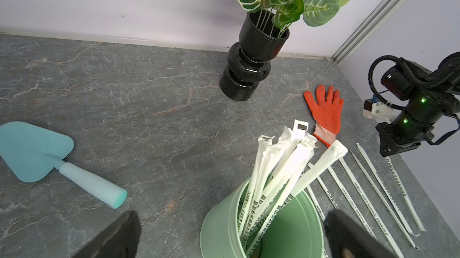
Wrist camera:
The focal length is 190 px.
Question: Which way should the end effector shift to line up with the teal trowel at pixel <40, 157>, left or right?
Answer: left

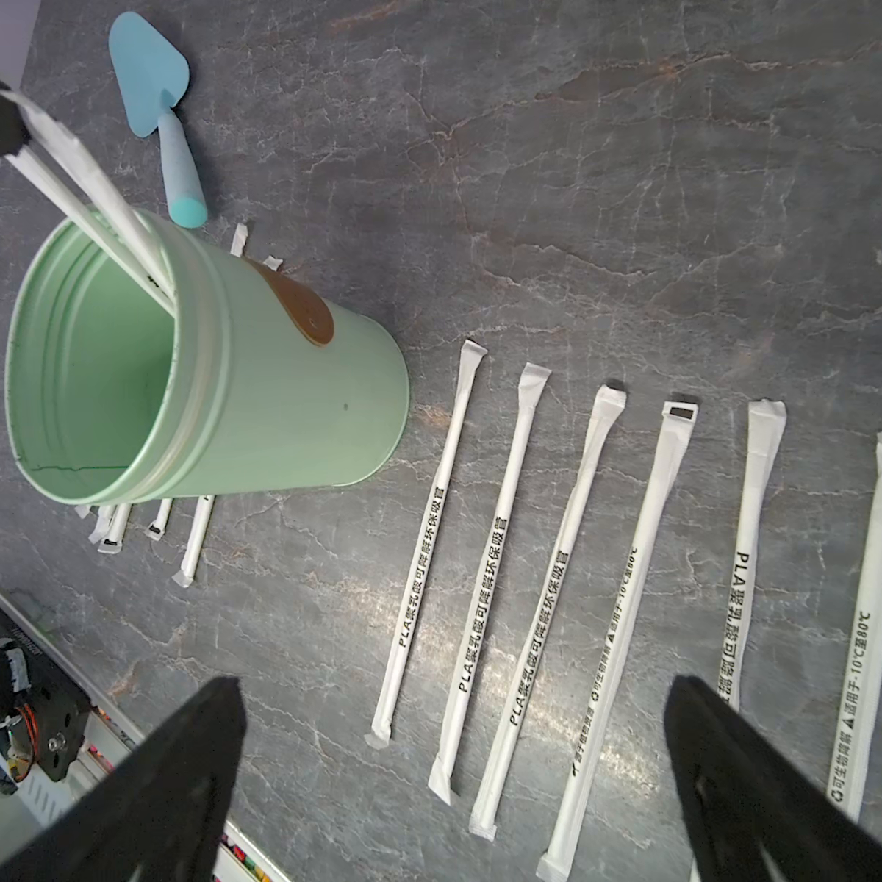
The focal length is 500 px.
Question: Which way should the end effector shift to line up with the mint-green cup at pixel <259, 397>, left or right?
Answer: left

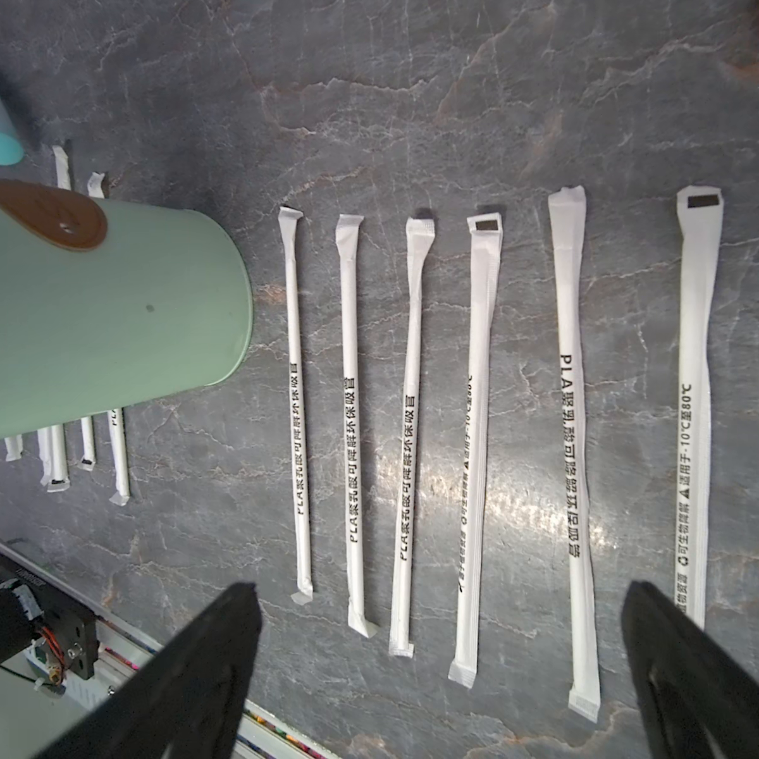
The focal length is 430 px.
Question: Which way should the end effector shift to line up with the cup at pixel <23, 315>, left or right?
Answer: left

